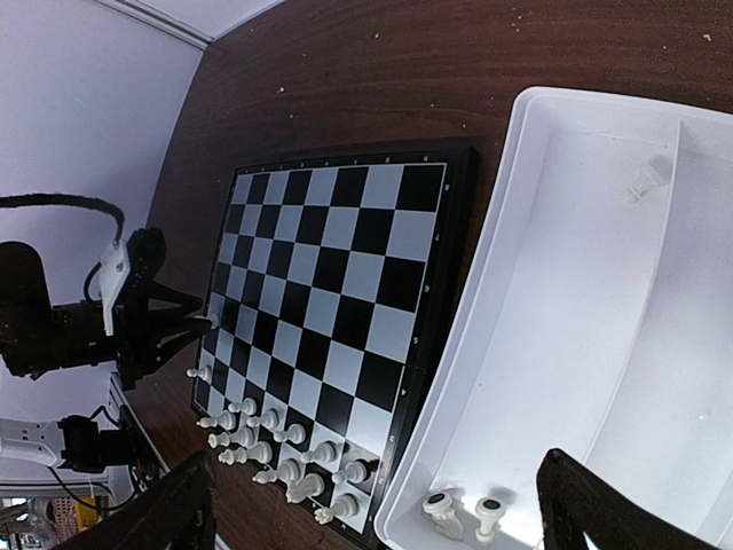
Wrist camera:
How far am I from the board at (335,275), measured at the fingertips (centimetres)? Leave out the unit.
19.7
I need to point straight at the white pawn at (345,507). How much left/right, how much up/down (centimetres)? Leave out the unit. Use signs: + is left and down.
2.1, 15.3
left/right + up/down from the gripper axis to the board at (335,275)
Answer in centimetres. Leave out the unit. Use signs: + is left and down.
3.0, 2.8
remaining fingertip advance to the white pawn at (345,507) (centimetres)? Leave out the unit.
8.6
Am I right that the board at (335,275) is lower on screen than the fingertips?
no
